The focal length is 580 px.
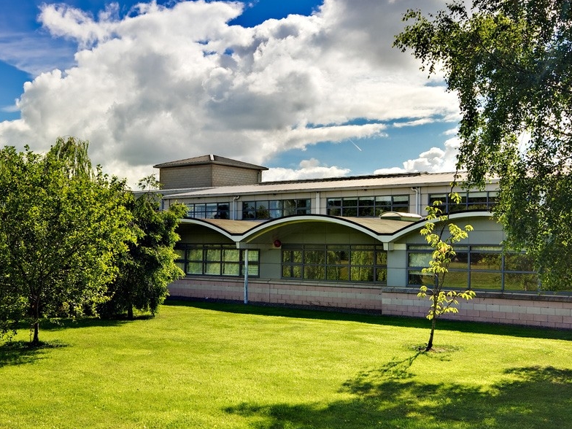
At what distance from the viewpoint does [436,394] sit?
11073 mm

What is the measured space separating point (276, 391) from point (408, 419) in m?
2.64

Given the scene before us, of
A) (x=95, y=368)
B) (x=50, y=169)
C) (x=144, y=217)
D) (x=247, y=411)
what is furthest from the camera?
(x=144, y=217)

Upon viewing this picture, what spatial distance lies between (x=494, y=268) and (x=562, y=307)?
3313 mm

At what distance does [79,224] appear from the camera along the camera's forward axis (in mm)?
15045

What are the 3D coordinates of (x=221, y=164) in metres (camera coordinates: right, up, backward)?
(-5.39, 4.14, -48.14)

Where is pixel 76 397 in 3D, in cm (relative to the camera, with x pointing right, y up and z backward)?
(-372, -324, -1002)

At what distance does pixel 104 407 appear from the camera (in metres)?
9.43

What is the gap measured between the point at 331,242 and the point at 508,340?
41.6 feet

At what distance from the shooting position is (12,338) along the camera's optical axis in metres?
15.6

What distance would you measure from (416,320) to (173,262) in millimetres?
9790

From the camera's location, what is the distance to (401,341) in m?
17.5

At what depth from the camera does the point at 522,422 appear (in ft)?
30.6

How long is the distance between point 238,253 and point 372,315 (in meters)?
10.6

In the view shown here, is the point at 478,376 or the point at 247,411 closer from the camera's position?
the point at 247,411

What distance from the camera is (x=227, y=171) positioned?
162 feet

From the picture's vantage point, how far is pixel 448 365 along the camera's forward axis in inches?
544

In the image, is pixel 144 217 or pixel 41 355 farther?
pixel 144 217

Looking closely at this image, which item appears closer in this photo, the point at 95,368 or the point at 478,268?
the point at 95,368

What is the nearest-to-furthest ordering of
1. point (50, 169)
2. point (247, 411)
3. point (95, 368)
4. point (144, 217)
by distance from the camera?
point (247, 411)
point (95, 368)
point (50, 169)
point (144, 217)

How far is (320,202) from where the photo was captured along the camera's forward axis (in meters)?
37.9

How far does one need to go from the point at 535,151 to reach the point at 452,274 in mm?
12541

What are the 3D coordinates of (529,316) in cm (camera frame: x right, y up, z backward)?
(889, -374, -2190)
